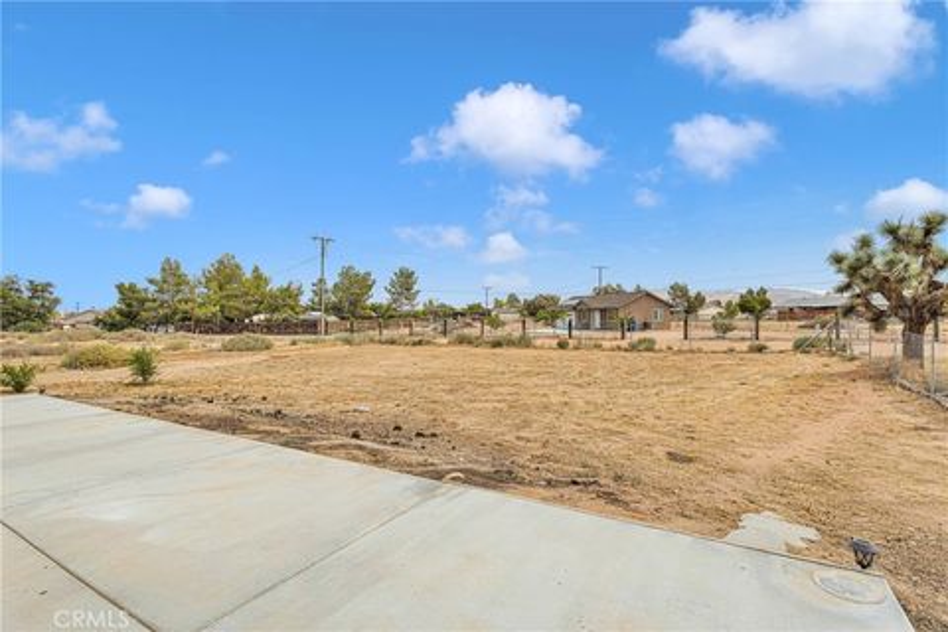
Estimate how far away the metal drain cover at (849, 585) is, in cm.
265.8
